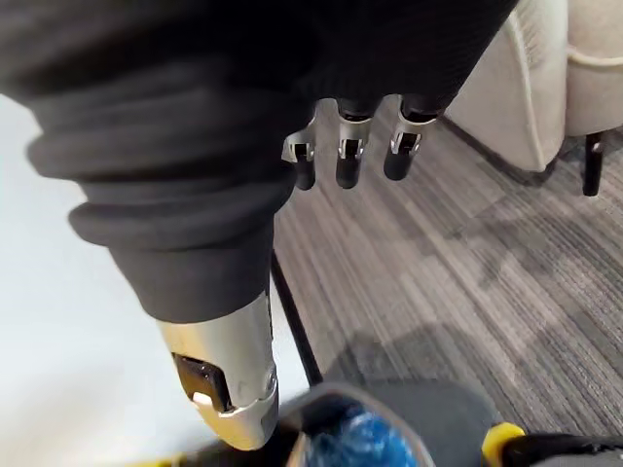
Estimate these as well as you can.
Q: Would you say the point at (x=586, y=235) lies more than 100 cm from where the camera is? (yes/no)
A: No.
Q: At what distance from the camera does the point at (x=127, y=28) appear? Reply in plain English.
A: 3.9 cm.
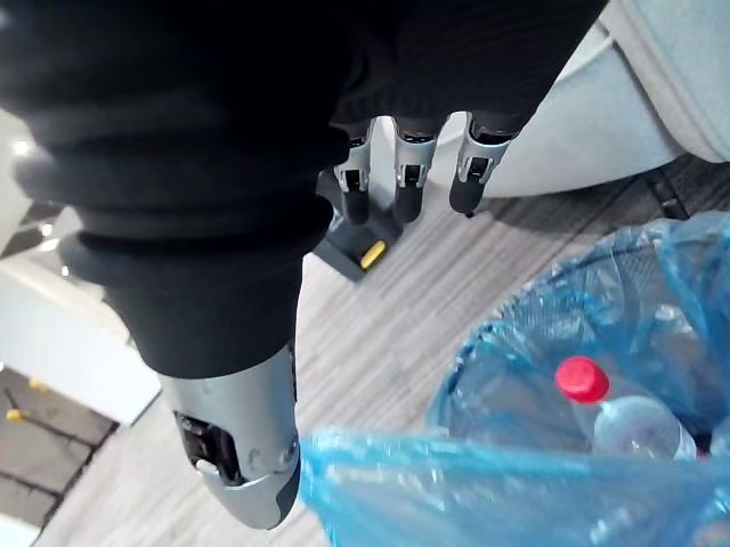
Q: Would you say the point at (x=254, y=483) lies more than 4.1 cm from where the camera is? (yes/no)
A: Yes.
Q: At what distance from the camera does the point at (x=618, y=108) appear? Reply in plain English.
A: 32.9 cm.
